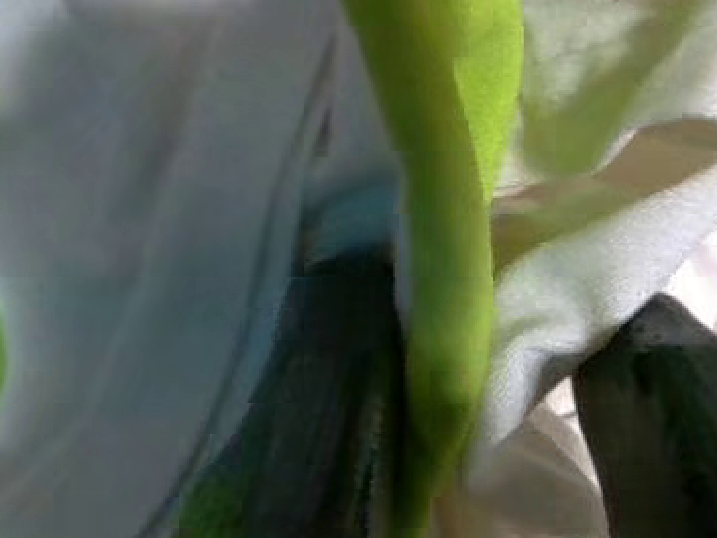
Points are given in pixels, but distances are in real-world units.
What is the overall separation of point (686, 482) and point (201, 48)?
3.15 inches

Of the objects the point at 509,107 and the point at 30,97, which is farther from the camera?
the point at 30,97

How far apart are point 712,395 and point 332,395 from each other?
0.034 metres

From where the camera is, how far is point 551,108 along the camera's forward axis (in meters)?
0.101

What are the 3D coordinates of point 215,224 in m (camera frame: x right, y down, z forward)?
(-0.018, -0.006, 0.104)

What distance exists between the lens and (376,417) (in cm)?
6.7

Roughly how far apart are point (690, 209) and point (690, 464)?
2.7 cm

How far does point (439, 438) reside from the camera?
76 mm

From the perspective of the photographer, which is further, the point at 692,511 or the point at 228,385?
the point at 228,385

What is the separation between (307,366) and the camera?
69mm

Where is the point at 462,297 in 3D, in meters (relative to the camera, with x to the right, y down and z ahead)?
(0.010, 0.003, 0.073)

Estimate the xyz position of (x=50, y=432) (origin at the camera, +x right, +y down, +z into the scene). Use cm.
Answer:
(-4.2, 2.2, 11.3)

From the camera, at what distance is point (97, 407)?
11.1cm

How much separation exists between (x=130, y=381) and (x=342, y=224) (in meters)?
0.040

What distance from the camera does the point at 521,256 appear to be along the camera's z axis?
0.077 meters

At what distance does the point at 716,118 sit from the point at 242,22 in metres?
0.060

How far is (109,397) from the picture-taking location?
0.110 meters

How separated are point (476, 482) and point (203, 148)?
0.180 feet

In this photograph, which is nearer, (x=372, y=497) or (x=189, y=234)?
(x=372, y=497)

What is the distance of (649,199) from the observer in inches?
3.12

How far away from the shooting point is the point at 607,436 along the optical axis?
7.8 centimetres
